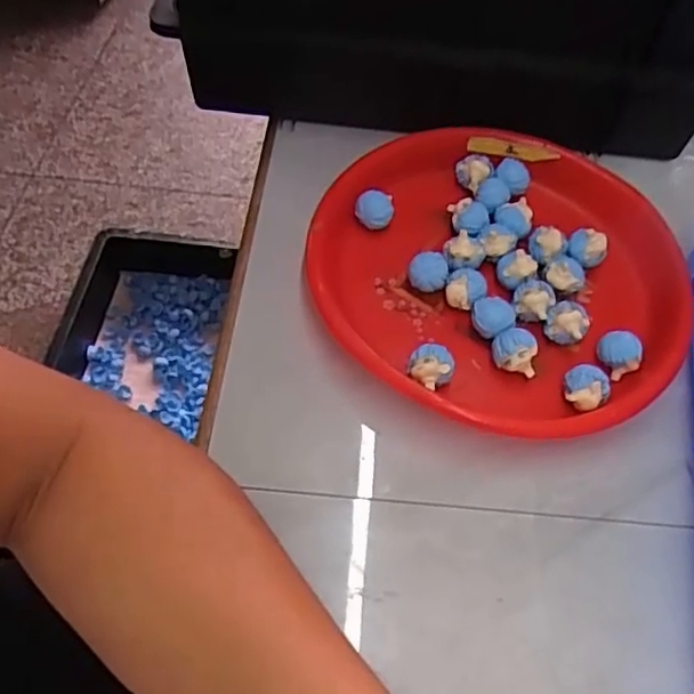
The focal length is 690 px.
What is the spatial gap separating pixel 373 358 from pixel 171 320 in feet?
3.06

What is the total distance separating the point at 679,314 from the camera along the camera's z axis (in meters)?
0.43

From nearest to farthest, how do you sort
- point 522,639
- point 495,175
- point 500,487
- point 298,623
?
point 298,623 < point 522,639 < point 500,487 < point 495,175

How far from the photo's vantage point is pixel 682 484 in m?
0.42

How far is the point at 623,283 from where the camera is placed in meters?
0.47

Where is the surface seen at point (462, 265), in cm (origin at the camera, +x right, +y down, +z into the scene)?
(7.8, -5.5, 46.1)

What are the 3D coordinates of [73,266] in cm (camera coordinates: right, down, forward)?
(-52.5, -15.7, 135.1)

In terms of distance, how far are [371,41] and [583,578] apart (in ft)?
1.20

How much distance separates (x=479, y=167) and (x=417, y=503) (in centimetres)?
25.6

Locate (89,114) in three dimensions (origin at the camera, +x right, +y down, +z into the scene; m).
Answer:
(-0.581, -0.526, 1.556)

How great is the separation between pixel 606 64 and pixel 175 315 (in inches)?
37.85

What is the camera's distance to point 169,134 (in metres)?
1.54

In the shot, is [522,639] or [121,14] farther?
[121,14]

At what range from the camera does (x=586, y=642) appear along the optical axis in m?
0.36

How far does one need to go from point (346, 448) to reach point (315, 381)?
49mm

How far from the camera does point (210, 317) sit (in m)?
1.30

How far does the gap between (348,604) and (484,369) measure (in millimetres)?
164

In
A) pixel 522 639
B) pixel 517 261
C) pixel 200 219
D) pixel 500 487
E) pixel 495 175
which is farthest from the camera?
pixel 200 219

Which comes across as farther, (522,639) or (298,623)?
(522,639)

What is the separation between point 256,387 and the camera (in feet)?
1.43

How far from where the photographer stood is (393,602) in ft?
1.22

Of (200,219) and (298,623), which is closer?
(298,623)

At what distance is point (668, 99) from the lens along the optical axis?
19.76 inches
